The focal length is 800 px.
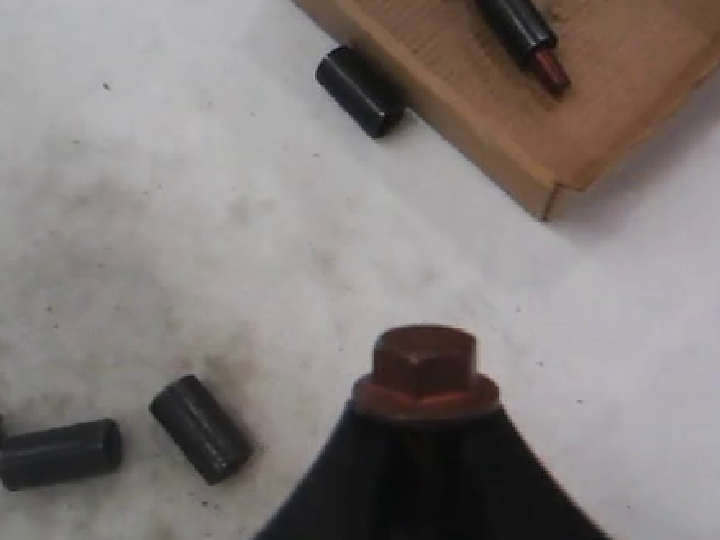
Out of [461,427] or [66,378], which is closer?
[461,427]

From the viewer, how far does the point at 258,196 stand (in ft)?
1.004

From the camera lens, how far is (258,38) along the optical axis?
12.74 inches

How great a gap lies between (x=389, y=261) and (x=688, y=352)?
11.1cm

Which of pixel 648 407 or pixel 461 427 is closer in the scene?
pixel 461 427

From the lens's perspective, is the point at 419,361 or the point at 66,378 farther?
the point at 66,378

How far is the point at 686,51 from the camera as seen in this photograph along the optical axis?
30.3 centimetres

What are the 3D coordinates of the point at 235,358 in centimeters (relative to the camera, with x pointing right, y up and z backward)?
(-4.4, -3.1, -29.1)

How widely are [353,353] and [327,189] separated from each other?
6.3 centimetres

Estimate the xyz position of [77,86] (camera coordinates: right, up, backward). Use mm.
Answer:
(-111, 73, -325)

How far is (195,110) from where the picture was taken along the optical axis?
1.043 ft

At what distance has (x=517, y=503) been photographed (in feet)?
0.282

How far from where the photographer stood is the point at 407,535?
109 mm

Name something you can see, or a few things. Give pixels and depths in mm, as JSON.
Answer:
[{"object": "bolt", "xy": [423, 365], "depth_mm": 109}]

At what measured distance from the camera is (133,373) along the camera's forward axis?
0.962ft

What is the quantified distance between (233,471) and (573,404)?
0.384ft

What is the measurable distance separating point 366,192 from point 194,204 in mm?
65

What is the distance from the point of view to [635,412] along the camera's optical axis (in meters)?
0.273
